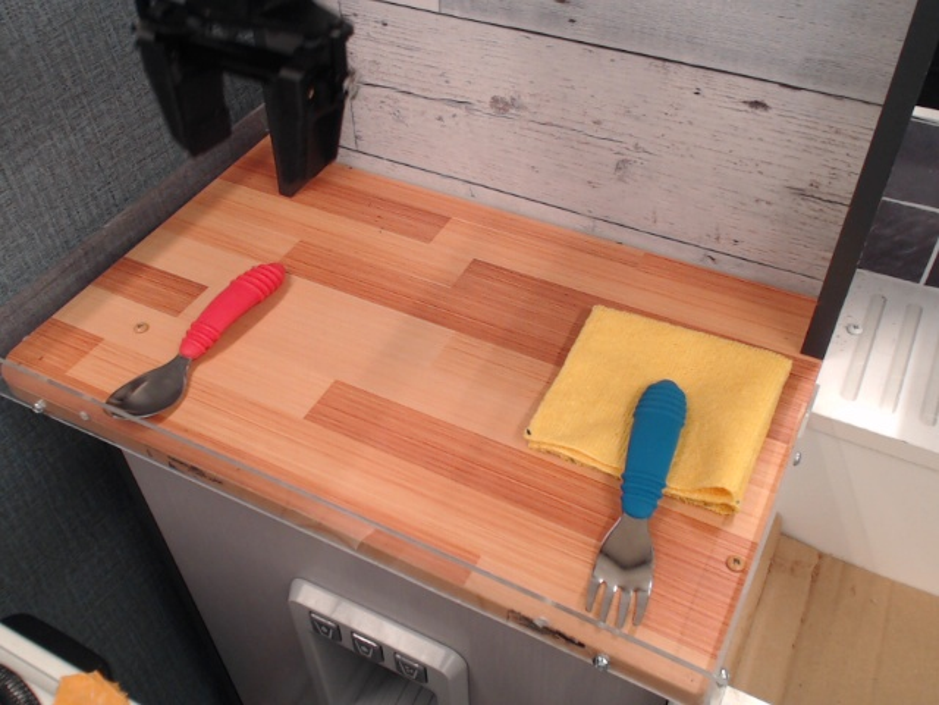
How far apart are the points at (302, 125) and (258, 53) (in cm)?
3.5
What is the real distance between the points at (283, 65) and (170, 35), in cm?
5.4
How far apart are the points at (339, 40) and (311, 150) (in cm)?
4.6
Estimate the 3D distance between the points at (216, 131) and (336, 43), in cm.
9.4
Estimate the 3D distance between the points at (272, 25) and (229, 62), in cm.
3.5
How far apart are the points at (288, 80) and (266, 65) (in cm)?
2.0
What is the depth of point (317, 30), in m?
0.32
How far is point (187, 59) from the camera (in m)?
0.35
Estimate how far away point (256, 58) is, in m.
0.34
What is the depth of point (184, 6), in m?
0.33
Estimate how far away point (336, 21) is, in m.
0.32
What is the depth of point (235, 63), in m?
0.34
